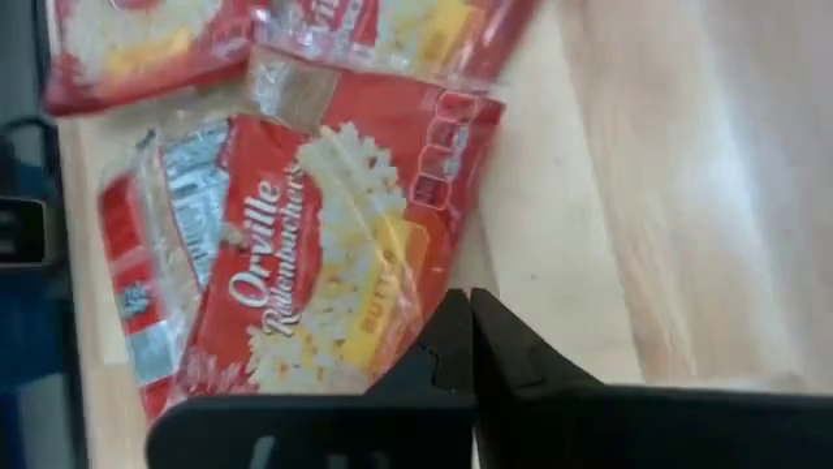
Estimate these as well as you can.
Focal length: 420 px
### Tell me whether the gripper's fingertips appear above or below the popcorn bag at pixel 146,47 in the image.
Below

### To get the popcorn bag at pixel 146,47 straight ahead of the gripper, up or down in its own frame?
Up

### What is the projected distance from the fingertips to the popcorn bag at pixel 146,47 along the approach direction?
Approximately 0.146 metres

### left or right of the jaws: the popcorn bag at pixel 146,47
Left

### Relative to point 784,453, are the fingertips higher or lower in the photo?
Higher

